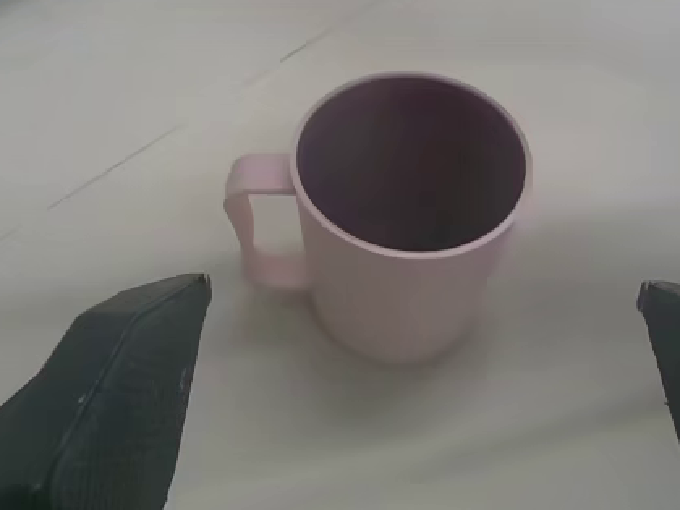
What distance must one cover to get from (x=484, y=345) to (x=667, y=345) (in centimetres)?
18.9

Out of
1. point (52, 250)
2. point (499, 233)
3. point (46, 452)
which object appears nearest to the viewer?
point (46, 452)

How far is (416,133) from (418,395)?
10.9 cm

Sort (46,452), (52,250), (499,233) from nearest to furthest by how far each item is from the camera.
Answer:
(46,452) < (499,233) < (52,250)

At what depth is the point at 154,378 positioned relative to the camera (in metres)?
0.08

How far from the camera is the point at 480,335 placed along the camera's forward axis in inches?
11.01

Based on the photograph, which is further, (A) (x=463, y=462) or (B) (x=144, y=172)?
(B) (x=144, y=172)

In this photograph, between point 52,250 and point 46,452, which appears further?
point 52,250

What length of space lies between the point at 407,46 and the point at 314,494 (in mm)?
264

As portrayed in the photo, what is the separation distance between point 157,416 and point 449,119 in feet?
0.60

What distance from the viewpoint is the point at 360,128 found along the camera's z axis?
24.3cm

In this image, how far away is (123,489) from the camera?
0.07 meters

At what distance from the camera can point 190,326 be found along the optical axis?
0.311 ft

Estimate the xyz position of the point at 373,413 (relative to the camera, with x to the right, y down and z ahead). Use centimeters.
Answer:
(1.4, 6.6, 26.5)

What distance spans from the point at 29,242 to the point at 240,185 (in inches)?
5.76

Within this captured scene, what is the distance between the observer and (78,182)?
34.4 centimetres

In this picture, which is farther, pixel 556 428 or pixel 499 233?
pixel 556 428

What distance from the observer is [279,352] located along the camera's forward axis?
0.917 feet

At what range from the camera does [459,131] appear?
23.8 centimetres

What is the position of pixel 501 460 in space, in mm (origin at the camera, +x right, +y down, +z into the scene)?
(65, 83, 254)

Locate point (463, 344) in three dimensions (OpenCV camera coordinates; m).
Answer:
(0.054, 0.039, 0.278)

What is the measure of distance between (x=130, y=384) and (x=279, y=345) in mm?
210

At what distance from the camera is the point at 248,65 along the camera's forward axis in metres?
0.39
